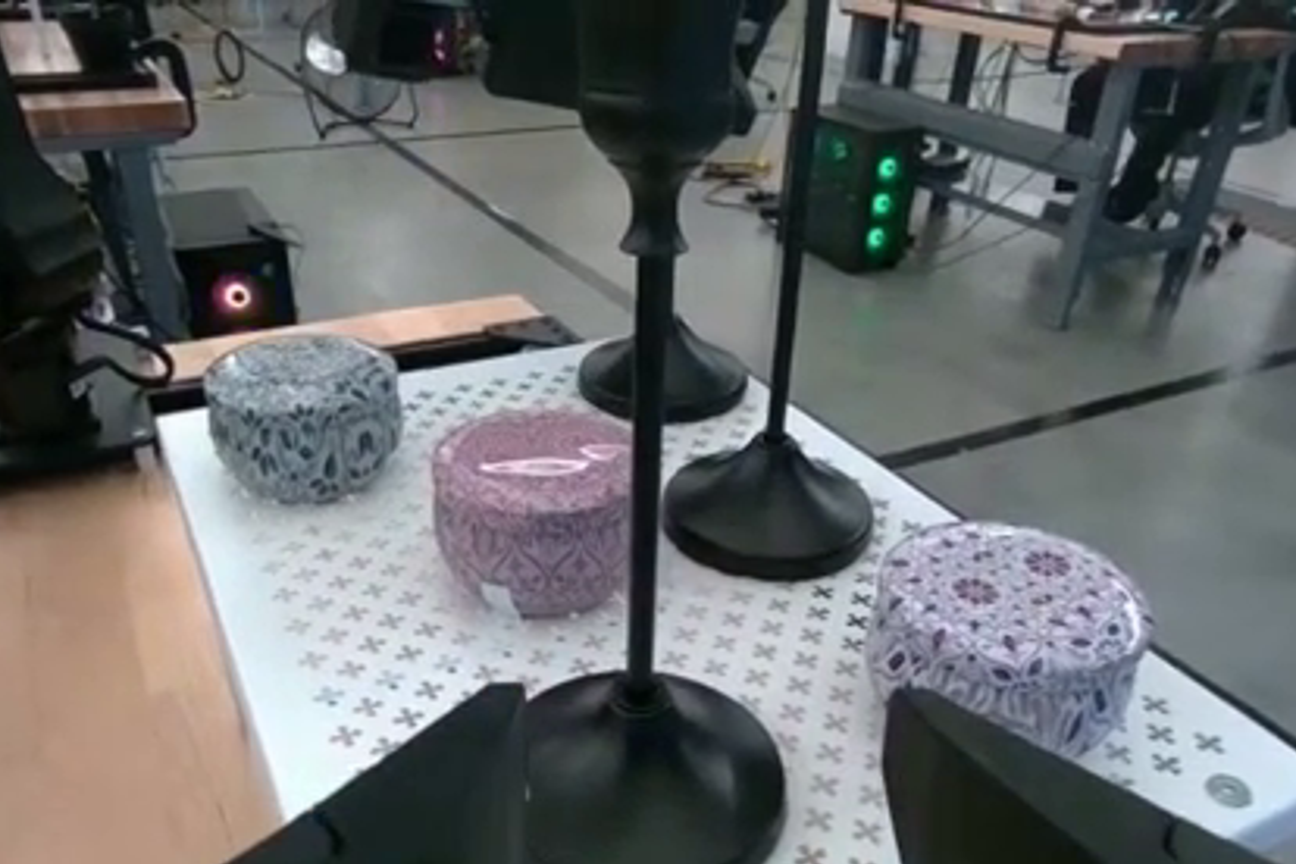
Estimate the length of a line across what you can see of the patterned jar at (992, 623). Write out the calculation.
Physical span ≈ 5.6 cm
Opposite edges: (881, 587), (1134, 669)
Span in pixels = √((1134 - 881)² + (669 - 587)²) = 266 px
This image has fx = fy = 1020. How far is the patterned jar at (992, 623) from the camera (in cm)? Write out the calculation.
Depth = focal length × physical span / span in pixels = 1020 × 5.6 / 266 = 21.5 cm
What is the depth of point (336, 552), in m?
0.309
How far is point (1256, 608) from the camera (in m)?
2.002
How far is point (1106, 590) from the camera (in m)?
0.232
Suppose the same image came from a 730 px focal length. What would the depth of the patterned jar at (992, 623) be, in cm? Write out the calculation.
Depth = focal length × physical span / span in pixels = 730 × 5.6 / 266 = 15.4 cm
